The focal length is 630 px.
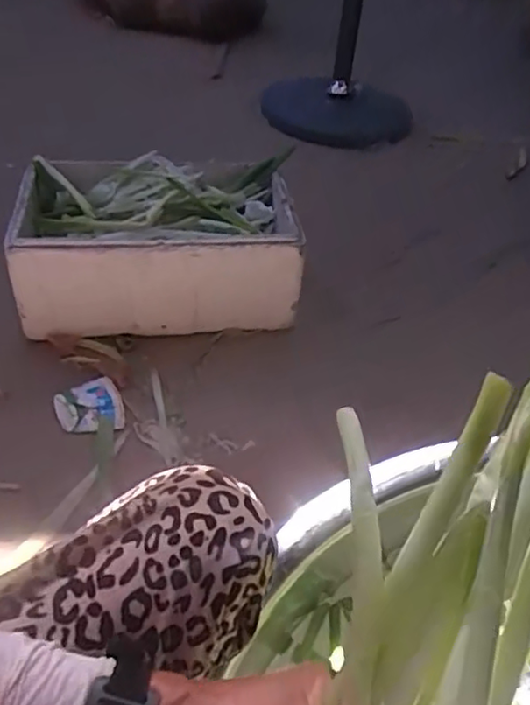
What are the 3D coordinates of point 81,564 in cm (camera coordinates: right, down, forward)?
(-11.2, 13.0, 38.9)

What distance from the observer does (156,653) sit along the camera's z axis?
37.6 centimetres

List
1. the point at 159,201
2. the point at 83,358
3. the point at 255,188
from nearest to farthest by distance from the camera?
1. the point at 83,358
2. the point at 159,201
3. the point at 255,188

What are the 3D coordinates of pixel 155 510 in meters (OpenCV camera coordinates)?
(-0.070, 0.100, 0.403)

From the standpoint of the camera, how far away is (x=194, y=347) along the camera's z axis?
1.142m

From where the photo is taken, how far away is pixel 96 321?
43.12 inches

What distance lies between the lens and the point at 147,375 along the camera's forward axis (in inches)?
40.03

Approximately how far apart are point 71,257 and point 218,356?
30.9 cm

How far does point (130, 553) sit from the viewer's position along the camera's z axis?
15.36 inches

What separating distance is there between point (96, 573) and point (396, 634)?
17.9 cm

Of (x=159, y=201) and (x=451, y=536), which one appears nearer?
(x=451, y=536)

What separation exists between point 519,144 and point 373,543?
2028mm

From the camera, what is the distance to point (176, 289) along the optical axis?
3.531ft

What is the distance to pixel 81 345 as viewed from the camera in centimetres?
108.1

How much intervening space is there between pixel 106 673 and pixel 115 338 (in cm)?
81.4

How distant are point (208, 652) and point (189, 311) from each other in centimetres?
77.7

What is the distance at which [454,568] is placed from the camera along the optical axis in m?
0.336

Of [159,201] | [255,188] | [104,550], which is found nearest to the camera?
[104,550]

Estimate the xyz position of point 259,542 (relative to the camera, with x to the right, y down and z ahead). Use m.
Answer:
(-0.003, 0.122, 0.407)

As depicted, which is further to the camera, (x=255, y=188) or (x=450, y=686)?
(x=255, y=188)

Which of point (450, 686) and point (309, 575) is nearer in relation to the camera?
point (450, 686)

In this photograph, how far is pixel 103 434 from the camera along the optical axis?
94.2cm

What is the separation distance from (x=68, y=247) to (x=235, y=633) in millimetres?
741
